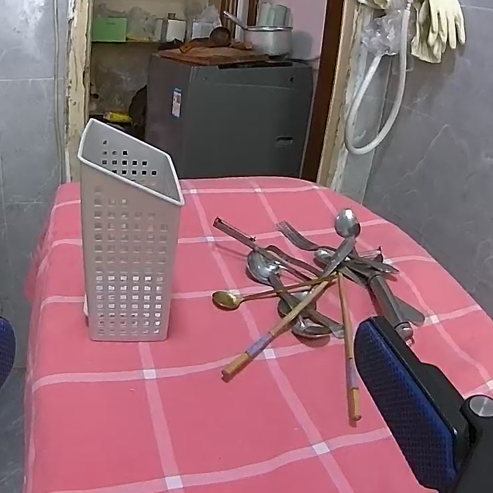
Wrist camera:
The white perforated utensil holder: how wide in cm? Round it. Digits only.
7
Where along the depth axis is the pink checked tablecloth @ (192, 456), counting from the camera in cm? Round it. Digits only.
23
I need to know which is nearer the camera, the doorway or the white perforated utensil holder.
white perforated utensil holder
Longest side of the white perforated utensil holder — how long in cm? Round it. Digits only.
19
